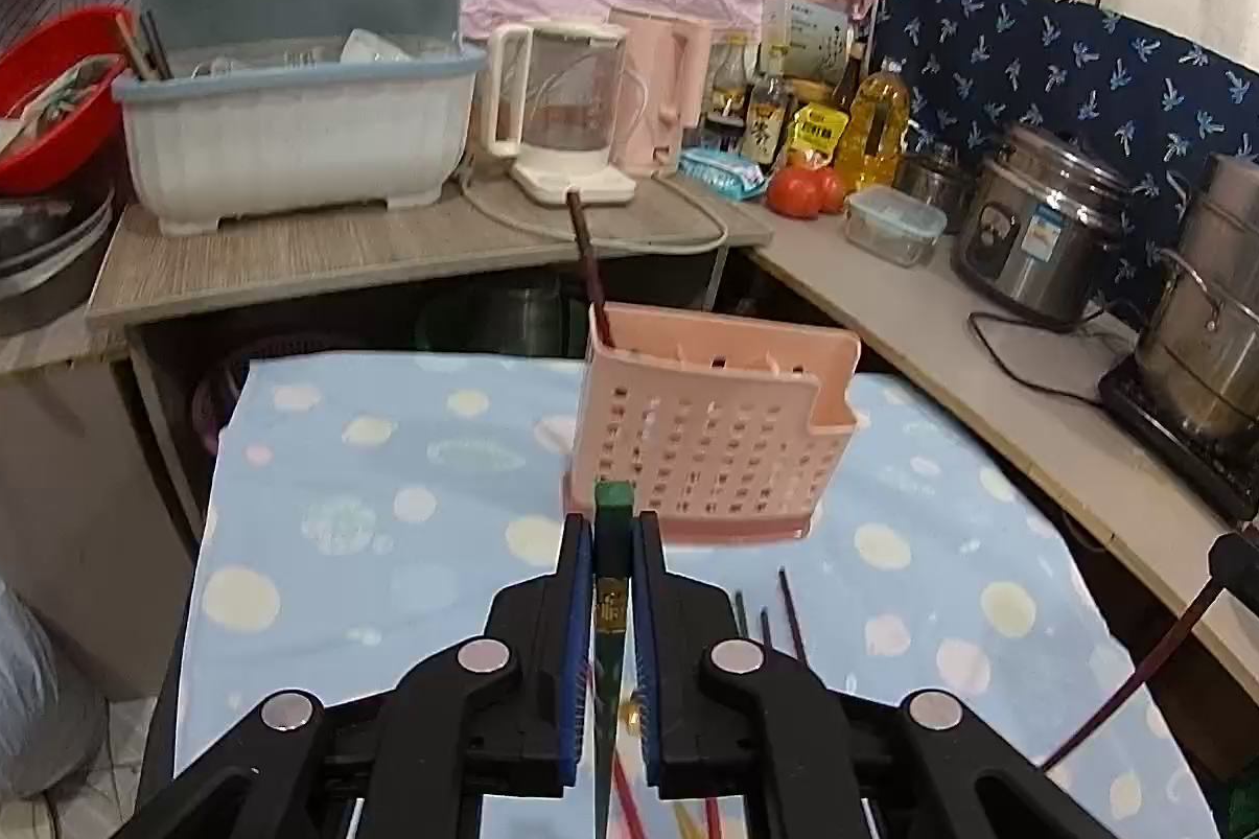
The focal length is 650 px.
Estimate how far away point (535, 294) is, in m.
0.86
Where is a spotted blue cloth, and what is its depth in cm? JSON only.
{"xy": [379, 489], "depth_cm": 43.3}
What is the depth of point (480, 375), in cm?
56.5
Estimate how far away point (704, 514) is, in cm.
43.3
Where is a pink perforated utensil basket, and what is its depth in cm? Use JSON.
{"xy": [727, 423], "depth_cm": 38.8}
